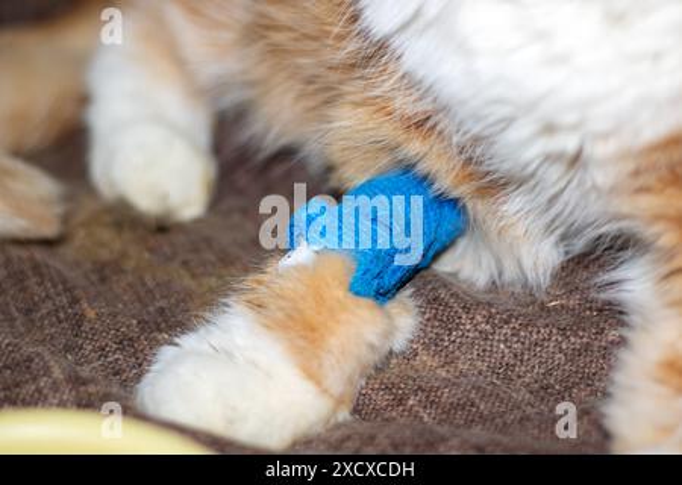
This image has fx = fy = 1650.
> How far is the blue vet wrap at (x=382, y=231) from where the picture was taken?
Around 42.8cm.
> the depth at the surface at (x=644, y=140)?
Roughly 39.1cm.
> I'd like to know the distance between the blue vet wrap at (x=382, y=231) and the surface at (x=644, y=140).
Around 7.4cm.
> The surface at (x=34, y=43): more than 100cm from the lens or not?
nope
